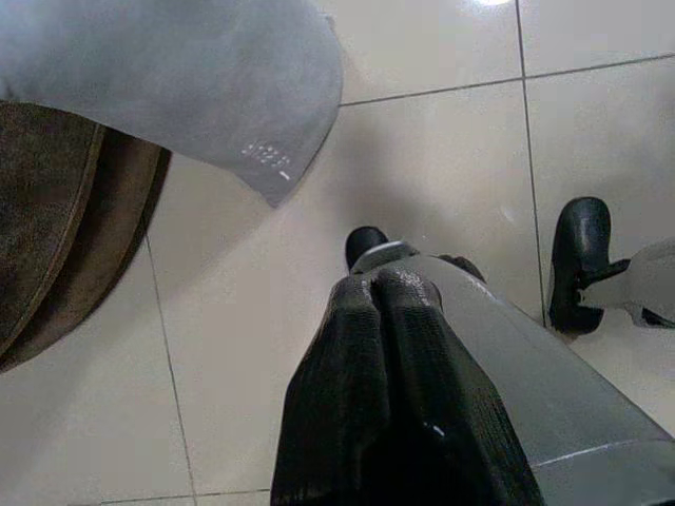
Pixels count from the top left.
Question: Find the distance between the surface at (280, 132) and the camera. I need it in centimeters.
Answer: 48.3 centimeters

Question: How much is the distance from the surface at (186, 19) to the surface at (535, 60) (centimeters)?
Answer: 46.9 centimeters

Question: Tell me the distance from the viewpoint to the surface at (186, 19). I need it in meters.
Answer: 0.298 meters

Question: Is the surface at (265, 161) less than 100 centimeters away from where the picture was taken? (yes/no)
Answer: Yes

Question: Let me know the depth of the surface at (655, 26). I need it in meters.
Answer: 0.560 meters

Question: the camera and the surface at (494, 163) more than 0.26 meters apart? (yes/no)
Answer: Yes

